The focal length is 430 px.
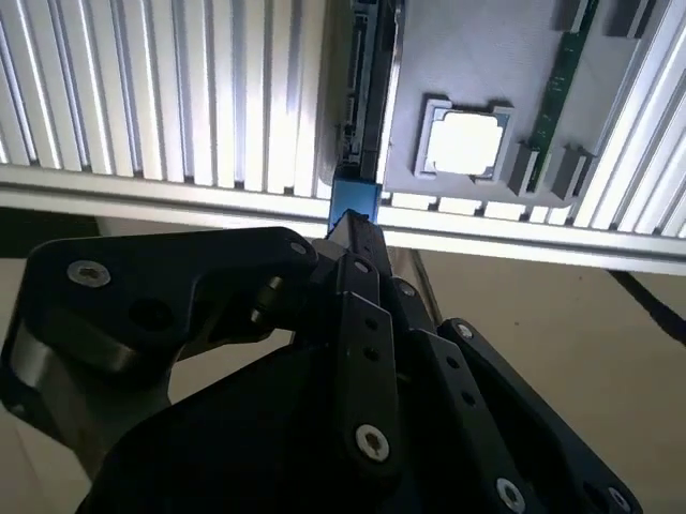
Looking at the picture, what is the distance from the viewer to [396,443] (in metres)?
0.068

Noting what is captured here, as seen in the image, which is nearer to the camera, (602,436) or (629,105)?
(629,105)

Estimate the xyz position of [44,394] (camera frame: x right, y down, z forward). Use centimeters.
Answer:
(-4.7, 2.2, 6.6)

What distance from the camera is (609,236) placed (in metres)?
0.363

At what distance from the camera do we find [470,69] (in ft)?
0.957

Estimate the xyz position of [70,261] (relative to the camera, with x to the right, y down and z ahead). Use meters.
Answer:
(-0.047, 0.001, 0.073)

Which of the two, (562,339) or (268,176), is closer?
(268,176)

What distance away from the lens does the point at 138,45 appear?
29.4 centimetres

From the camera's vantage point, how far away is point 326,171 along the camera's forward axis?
33.3 centimetres

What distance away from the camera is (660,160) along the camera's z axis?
32.9cm

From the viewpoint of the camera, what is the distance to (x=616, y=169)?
1.094 ft

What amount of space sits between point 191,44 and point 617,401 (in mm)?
1968

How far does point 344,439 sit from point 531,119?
0.308m

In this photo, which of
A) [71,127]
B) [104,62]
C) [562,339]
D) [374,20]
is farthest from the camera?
[562,339]

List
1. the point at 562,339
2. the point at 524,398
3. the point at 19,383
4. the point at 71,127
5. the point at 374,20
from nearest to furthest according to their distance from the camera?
the point at 19,383
the point at 524,398
the point at 374,20
the point at 71,127
the point at 562,339

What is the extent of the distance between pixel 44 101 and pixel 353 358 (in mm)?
353

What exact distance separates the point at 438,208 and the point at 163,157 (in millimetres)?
228

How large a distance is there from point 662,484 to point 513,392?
2538mm

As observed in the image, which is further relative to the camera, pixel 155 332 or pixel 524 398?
pixel 524 398

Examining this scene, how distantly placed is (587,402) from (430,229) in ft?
5.566

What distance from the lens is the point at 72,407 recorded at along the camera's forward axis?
0.065 meters

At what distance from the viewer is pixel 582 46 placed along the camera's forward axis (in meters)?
0.262

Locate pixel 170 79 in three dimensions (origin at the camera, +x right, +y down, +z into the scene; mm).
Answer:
(-123, -127, 306)
